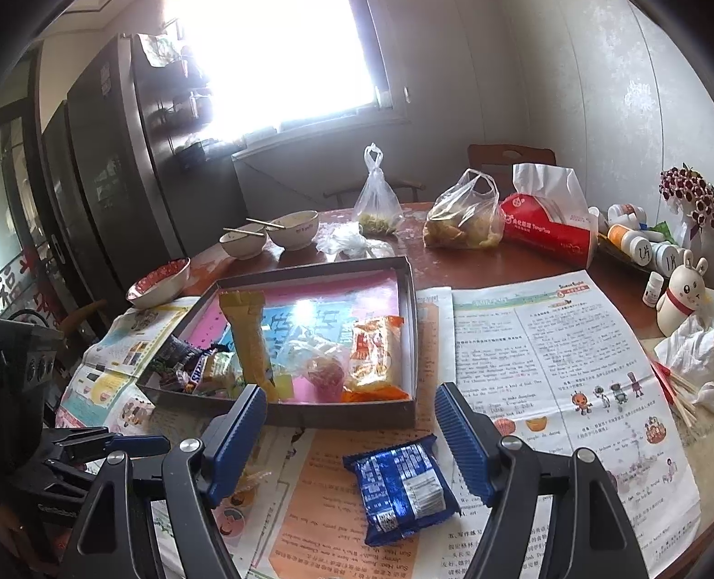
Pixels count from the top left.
Is pixel x=550, y=404 nearer the camera than pixel x=174, y=126, or is it the reverse?
=> Of pixel x=550, y=404 and pixel x=174, y=126, the one in front from the camera's view is pixel x=550, y=404.
Say which is nearer to the lens: pixel x=318, y=369 or pixel x=463, y=205.
=> Measured from the camera, the closer of pixel x=318, y=369 and pixel x=463, y=205 is pixel x=318, y=369.
Tell me the distance from the viewpoint to pixel x=189, y=368. In mm, please.
=> Judging by eye, pixel x=189, y=368 is 269 mm from the camera.
From the camera, how far is pixel x=265, y=521? In mm, please.
=> The distance from the camera to pixel x=265, y=521 is 143 mm.
Where along the depth axis is pixel x=364, y=436, counting from the camera? In mm, please.
=> Pixel x=364, y=436 is at a depth of 202 mm.
Measure how far pixel x=265, y=521 and pixel x=550, y=404 are from each other. In mm, please.
=> distance from pixel x=265, y=521 to pixel x=550, y=404 is roughly 250 mm
